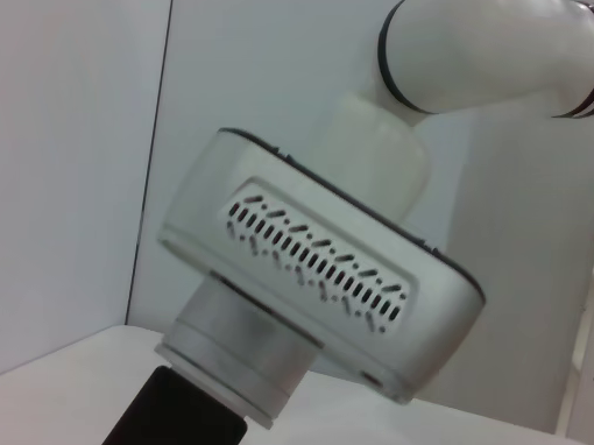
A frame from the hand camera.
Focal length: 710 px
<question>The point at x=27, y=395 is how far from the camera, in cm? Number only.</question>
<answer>66.4</answer>
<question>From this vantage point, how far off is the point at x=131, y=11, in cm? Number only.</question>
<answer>80.4</answer>
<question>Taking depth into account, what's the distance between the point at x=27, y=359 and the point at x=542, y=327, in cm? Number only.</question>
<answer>137.6</answer>
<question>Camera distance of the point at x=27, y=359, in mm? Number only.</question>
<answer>729</answer>
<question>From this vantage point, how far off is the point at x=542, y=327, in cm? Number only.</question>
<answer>177.8</answer>
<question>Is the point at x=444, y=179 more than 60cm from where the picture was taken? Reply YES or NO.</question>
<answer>YES</answer>
